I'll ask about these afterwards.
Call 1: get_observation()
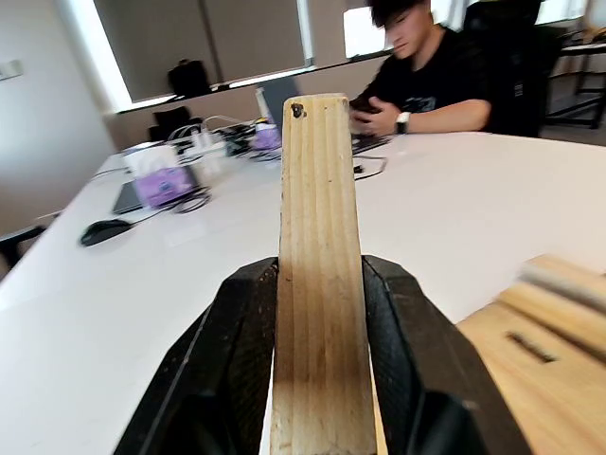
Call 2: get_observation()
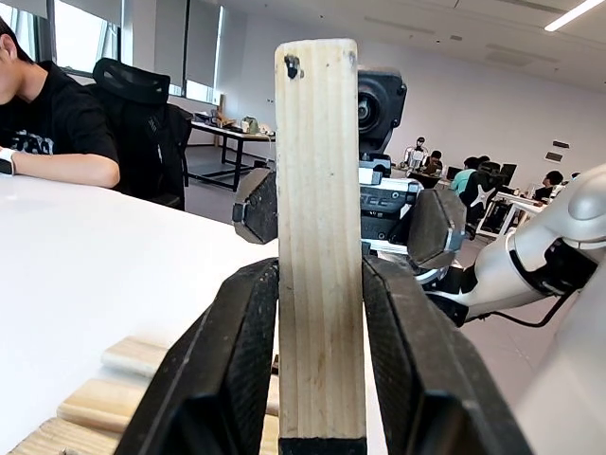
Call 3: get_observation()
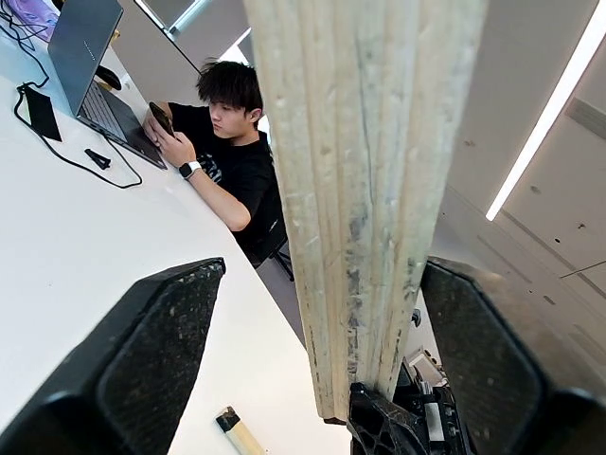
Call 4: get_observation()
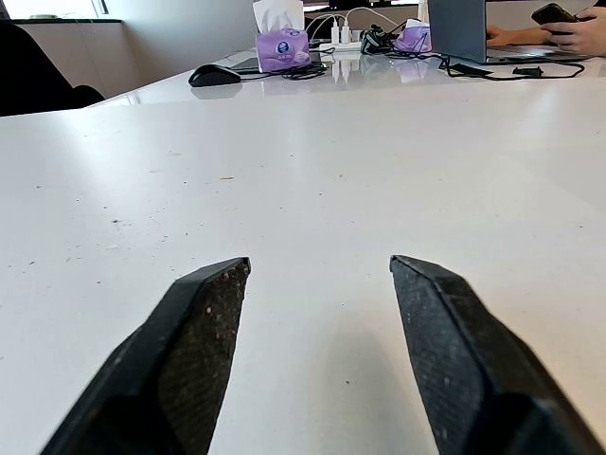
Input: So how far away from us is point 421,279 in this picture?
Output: From where the picture was taken, point 421,279 is about 3.0 inches away.
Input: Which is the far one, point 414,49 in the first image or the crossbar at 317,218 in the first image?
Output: Of the pair point 414,49 in the first image and the crossbar at 317,218 in the first image, the one farther out is point 414,49 in the first image.
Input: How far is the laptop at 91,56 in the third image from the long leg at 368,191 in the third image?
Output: The straight-line distance between the laptop at 91,56 in the third image and the long leg at 368,191 in the third image is 30.1 inches.
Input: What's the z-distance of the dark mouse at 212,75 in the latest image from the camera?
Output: The distance from the camera to the dark mouse at 212,75 in the latest image is 23.2 inches.
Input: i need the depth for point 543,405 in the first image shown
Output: Along the camera's viewing axis, point 543,405 in the first image shown is 7.5 inches out.
